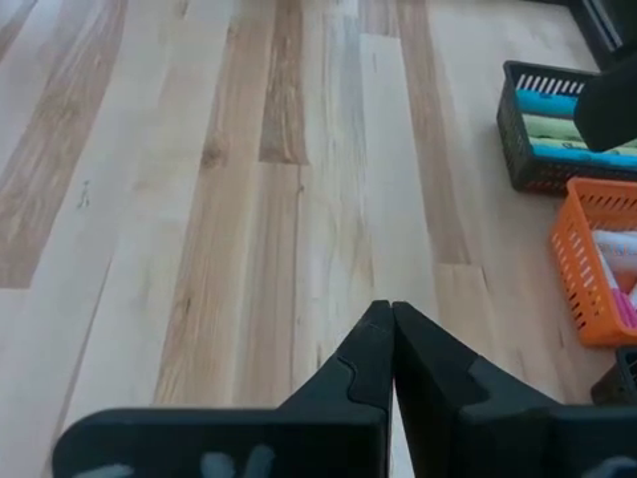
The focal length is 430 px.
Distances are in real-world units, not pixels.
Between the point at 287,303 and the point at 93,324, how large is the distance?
0.116m

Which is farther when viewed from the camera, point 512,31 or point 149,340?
point 512,31

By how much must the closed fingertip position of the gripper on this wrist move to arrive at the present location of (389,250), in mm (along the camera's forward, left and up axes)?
(201, -33, 11)

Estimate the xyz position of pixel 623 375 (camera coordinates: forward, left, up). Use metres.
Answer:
(0.221, -0.165, -0.074)

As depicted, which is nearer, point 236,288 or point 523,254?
point 236,288

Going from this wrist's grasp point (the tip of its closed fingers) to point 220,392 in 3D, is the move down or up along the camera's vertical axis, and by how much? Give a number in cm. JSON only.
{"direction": "down", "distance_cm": 6.9}

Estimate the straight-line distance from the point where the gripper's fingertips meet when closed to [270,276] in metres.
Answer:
0.190

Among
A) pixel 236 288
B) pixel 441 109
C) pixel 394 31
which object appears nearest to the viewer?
pixel 236 288

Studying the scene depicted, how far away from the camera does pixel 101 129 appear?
346 mm

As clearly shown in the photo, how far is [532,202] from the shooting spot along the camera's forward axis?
34.3 centimetres

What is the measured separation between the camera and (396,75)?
0.411m

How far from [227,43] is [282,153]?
145 mm

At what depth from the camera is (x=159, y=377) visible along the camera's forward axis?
0.253 m

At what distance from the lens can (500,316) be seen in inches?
11.33

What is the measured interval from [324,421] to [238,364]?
0.237 meters

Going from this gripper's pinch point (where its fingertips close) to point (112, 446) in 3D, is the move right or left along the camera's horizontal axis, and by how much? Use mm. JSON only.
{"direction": "left", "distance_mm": 36}

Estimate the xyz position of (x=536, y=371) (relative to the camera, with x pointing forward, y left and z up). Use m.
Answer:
(0.269, -0.142, -0.086)

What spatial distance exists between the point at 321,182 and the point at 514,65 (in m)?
0.192

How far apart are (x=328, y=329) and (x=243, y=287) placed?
6.2cm

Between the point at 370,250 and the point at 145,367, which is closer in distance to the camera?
the point at 145,367

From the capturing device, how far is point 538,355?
0.275m

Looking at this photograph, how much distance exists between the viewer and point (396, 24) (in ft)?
1.489

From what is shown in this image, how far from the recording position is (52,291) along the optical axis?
0.905 ft

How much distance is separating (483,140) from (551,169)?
7.8cm

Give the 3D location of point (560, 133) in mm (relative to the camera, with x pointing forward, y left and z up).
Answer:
(354, -207, 90)

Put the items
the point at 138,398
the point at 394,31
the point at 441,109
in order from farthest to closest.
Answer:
the point at 394,31 → the point at 441,109 → the point at 138,398

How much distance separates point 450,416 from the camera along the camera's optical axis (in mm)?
60
